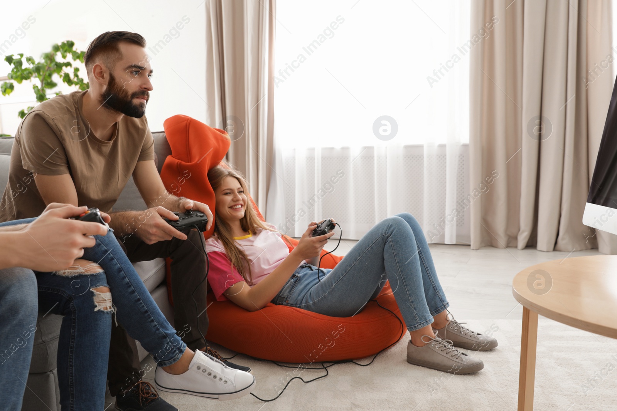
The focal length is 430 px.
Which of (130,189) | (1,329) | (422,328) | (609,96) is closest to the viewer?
(1,329)

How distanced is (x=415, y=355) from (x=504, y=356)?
12.4 inches

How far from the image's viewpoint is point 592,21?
2645 mm

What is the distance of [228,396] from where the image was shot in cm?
105

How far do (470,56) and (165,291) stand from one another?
96.8 inches

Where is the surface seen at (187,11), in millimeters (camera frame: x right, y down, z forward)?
(-978, -1567, 3496)

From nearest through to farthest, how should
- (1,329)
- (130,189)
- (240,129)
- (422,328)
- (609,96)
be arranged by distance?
(1,329), (422,328), (130,189), (609,96), (240,129)

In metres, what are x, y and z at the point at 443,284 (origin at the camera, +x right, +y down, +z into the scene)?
(0.71, 0.42, 2.28)

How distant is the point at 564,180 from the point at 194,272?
2450 mm

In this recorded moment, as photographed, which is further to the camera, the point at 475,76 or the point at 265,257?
the point at 475,76

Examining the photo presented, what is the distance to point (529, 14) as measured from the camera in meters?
2.71

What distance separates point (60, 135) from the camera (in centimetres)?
124

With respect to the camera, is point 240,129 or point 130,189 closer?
point 130,189

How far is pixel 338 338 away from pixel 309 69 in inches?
94.8

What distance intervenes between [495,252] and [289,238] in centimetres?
169

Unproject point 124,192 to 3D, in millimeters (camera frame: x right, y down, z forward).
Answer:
(-716, -49, 1687)

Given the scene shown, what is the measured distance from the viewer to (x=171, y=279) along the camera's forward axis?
1325 millimetres

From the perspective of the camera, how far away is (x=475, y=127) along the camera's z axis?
291 centimetres

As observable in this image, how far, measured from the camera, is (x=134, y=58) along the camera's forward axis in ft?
4.56

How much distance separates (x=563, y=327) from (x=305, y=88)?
7.78 ft

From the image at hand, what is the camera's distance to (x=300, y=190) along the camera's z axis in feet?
11.2

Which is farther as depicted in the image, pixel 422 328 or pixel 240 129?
pixel 240 129

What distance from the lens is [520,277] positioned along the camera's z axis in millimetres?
1067
